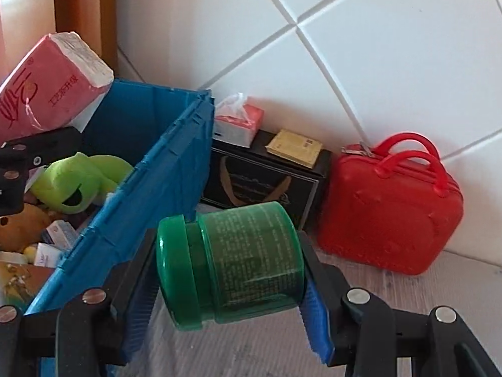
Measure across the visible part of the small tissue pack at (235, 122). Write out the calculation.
Physical size ≈ 10.3 cm
Edges: (228, 143), (244, 96)
Size in the image = √((244 − 228)² + (143 − 96)²) = 50 px
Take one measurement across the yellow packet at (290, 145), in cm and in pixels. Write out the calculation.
Physical size ≈ 10.7 cm
Edges: (272, 139), (318, 156)
Size in the image = √((318 − 272)² + (156 − 139)²) = 49 px
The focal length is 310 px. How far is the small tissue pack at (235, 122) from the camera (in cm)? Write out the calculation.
Distance from the camera = focal length × physical size ÷ size in the image = 310 × 10.3 ÷ 50 = 63.9 cm
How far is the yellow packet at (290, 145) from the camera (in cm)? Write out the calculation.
Distance from the camera = focal length × physical size ÷ size in the image = 310 × 10.7 ÷ 49 = 67.7 cm
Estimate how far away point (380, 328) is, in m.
0.060
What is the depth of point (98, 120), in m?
0.670
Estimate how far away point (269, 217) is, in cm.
10.3
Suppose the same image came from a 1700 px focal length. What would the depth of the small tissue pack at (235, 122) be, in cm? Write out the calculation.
Distance from the camera = focal length × physical size ÷ size in the image = 1700 × 10.3 ÷ 50 = 350.2 cm
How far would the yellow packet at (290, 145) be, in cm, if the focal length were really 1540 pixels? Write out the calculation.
Distance from the camera = focal length × physical size ÷ size in the image = 1540 × 10.7 ÷ 49 = 336.3 cm
